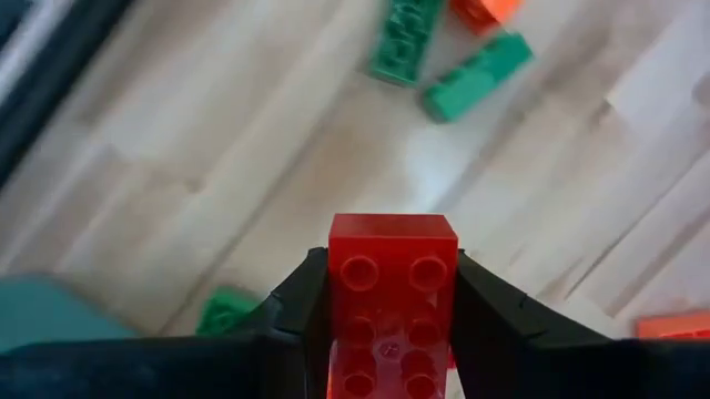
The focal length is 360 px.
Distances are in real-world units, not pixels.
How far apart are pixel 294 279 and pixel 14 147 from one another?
0.250 meters

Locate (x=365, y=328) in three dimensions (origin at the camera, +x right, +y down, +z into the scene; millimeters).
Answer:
(2, 31, 89)

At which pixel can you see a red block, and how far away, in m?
(393, 290), 0.087 m

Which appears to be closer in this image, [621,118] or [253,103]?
[253,103]

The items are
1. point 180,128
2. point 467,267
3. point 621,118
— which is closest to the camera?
point 467,267

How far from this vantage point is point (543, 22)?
0.788ft

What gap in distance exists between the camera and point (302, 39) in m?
0.231

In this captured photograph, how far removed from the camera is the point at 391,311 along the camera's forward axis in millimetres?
88

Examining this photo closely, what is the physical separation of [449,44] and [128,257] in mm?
263

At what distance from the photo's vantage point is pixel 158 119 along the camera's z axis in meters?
0.233

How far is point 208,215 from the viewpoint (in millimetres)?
246

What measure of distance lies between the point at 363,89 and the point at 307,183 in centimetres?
7.3

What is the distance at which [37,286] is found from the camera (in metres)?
0.224

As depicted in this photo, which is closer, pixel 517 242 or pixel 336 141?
pixel 336 141

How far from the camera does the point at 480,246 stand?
265 millimetres

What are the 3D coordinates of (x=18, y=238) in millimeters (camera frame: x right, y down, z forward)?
(-228, 24, 239)

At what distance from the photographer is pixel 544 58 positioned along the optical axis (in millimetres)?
244

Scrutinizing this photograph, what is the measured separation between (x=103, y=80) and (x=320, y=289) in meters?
0.234
